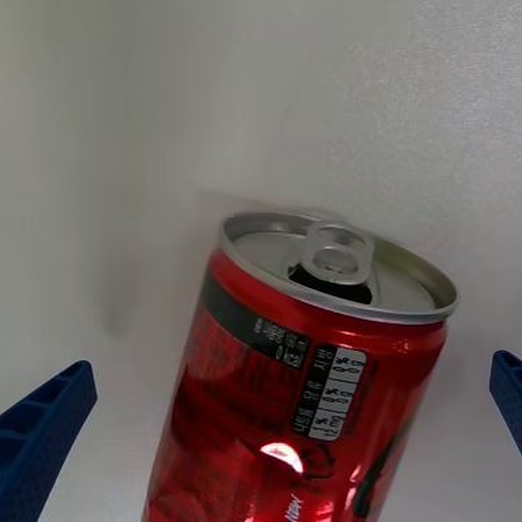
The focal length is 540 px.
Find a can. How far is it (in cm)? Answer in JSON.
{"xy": [291, 437], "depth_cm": 9.6}
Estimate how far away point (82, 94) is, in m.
0.13
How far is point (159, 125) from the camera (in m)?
0.14
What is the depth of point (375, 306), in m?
0.09
